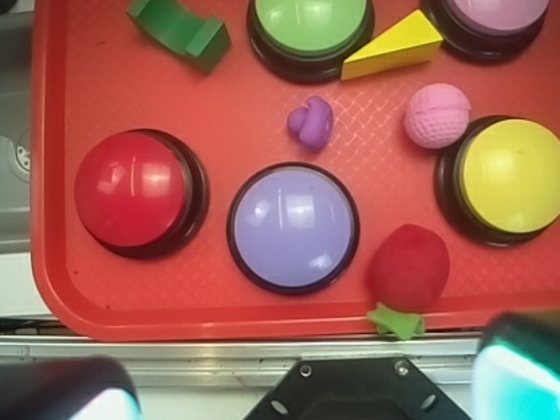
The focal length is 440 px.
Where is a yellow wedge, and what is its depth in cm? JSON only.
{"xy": [394, 47], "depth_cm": 27.6}
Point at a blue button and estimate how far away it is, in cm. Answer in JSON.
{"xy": [291, 224], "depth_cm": 26.5}
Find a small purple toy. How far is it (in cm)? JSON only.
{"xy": [310, 121], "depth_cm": 27.5}
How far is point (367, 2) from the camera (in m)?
0.28
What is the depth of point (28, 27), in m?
0.31
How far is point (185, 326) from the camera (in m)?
0.28
